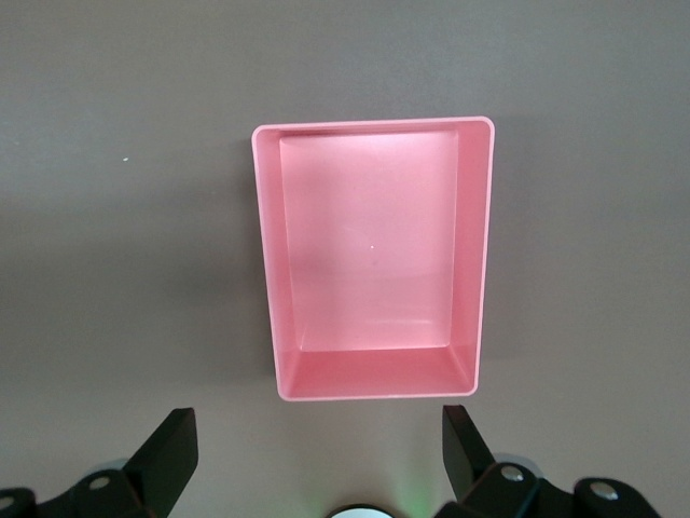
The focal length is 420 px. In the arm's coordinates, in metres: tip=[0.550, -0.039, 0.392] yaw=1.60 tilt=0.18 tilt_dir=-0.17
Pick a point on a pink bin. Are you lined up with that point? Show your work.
Pink bin: pixel (374, 205)
Where the gripper would land: (346, 218)
Gap right in the picture ≈ 0.036 m
Gap up in the picture ≈ 0.016 m
Picture right, in the arm's axes = (cos(yaw), sin(yaw)) = (cos(1.60), sin(1.60)) = (-0.029, 1.000)
Picture up, in the arm's axes = (-sin(yaw), cos(yaw)) = (-1.000, -0.029)
Move = gap right · picture right + gap up · picture up = 0.036 · (-0.029, 1.000) + 0.016 · (-1.000, -0.029) = (-0.017, 0.036) m
New position = tip + move = (0.550, -0.039) + (-0.017, 0.036) = (0.533, -0.003) m
Length of the move = √((-0.017)² + 0.036²) = 0.040 m
Lined up (within 0.02 m)? 0.040 ≥ 0.02, so no
